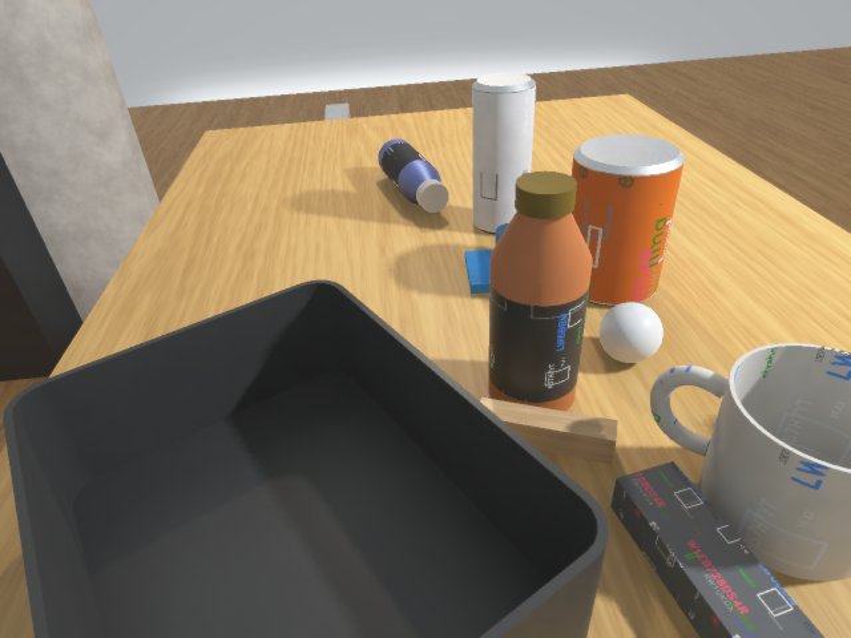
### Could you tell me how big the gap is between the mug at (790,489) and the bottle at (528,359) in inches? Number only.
1.8

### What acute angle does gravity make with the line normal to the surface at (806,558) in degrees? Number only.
89

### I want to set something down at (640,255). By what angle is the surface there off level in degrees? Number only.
90

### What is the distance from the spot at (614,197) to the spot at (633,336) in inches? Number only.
3.8

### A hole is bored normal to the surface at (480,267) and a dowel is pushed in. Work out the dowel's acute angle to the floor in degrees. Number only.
90

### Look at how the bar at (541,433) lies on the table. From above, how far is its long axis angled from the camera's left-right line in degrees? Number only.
17

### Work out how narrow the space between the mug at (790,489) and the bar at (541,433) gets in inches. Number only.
0.7

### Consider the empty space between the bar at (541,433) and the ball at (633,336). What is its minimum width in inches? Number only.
2.4

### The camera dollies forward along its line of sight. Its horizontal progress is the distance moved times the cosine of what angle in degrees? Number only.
35

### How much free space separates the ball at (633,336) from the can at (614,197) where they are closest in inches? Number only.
1.4

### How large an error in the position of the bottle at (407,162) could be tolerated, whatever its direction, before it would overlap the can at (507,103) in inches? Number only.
1.1

